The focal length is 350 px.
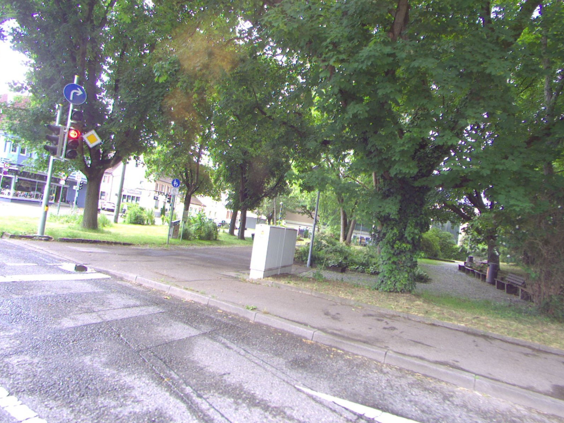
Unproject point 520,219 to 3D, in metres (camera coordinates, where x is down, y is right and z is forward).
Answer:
(0.14, 4.84, 6.81)

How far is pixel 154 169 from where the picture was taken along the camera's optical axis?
27771mm

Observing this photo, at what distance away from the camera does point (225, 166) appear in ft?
77.5

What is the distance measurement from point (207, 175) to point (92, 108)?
16502mm

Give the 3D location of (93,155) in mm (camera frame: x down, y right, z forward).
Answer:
(-2386, -8402, 16129)

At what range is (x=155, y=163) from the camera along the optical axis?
27368 millimetres

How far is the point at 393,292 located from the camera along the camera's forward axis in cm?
851

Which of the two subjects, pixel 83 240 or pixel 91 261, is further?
pixel 83 240

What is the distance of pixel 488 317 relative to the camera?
7347 millimetres

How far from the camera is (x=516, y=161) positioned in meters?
6.13

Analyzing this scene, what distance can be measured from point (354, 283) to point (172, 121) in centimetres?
835

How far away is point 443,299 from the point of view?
926cm

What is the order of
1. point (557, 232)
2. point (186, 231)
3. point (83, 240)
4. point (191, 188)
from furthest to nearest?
1. point (191, 188)
2. point (186, 231)
3. point (83, 240)
4. point (557, 232)

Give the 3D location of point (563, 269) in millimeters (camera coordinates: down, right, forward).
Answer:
(1137, 5760, 6766)

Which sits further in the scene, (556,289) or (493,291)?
(493,291)

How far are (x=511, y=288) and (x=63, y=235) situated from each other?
17464 mm

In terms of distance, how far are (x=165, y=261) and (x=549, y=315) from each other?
33.0 ft

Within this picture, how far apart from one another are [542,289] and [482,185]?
11.0ft

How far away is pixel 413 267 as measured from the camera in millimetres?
8625

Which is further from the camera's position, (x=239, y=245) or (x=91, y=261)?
(x=239, y=245)

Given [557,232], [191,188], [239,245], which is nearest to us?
[557,232]

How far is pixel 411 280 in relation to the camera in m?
8.43

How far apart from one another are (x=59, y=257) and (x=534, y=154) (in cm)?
1090
